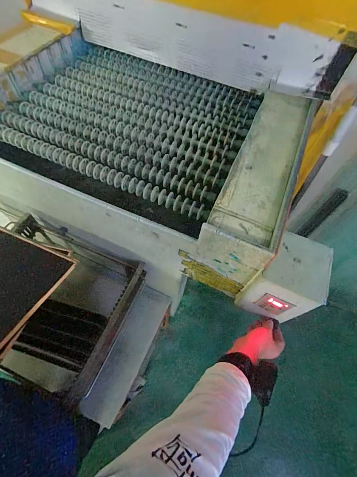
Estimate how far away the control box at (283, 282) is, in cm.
56.0
